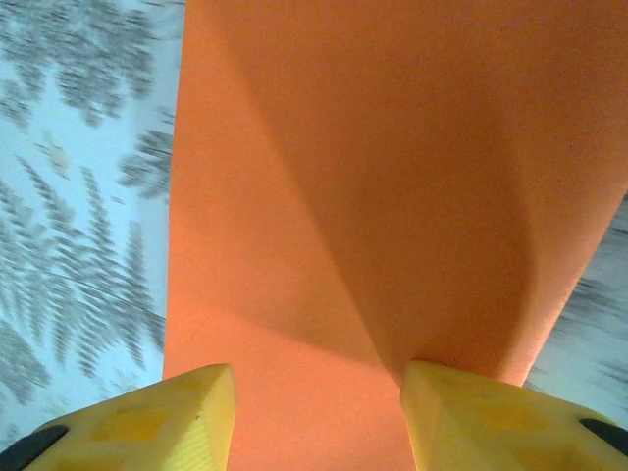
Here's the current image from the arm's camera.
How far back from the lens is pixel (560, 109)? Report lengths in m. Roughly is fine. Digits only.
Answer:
0.06
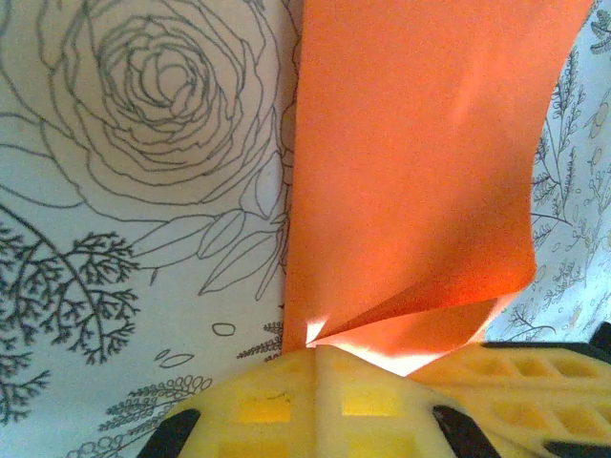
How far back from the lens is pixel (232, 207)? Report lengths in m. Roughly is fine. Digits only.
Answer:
0.07
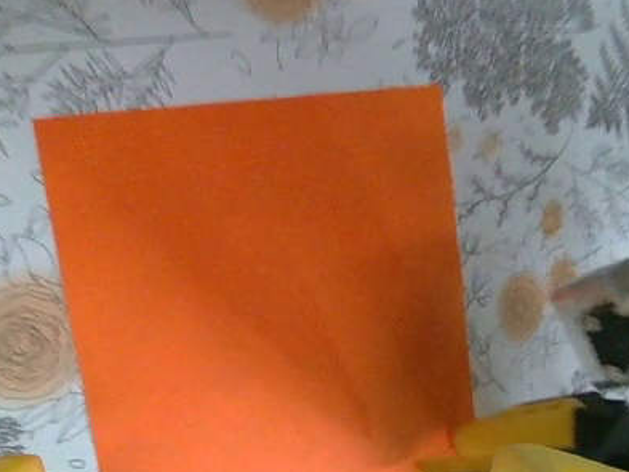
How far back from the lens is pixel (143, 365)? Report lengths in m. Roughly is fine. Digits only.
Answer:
0.22
